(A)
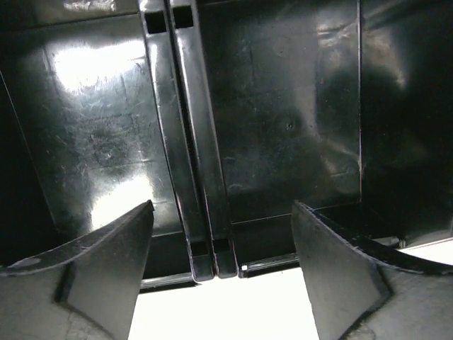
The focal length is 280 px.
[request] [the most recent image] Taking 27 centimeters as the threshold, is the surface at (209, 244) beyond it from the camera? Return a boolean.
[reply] false
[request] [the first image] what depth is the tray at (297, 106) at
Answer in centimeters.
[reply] The depth is 18 centimeters.
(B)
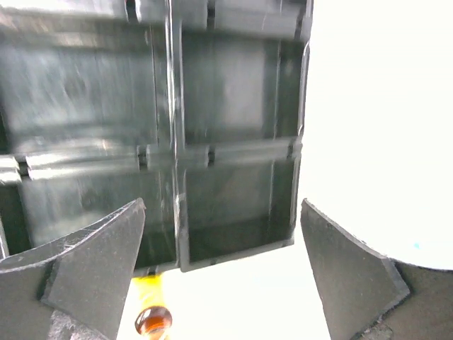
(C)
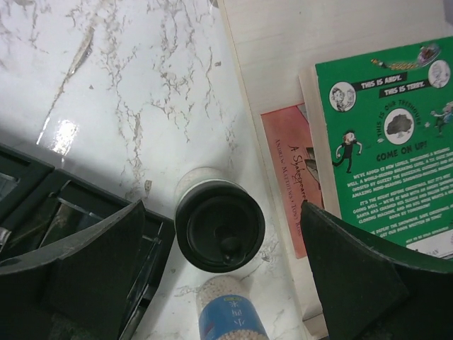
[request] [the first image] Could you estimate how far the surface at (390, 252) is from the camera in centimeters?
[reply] Somewhere near 8 centimeters.
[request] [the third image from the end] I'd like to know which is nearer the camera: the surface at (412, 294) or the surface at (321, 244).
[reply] The surface at (412, 294) is closer.
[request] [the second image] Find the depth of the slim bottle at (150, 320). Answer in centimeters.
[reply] Roughly 25 centimeters.
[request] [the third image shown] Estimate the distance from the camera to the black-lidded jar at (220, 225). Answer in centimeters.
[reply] Roughly 18 centimeters.
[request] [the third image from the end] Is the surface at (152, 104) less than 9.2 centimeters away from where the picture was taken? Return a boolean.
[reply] false
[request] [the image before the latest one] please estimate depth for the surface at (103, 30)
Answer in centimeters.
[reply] About 27 centimeters.
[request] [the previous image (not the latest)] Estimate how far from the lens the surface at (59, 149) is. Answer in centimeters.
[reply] 29 centimeters.
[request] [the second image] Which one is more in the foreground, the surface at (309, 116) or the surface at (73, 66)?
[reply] The surface at (73, 66), it seems.
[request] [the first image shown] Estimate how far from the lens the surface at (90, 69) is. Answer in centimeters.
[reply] That's 17 centimeters.
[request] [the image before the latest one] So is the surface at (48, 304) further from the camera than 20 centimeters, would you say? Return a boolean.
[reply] false
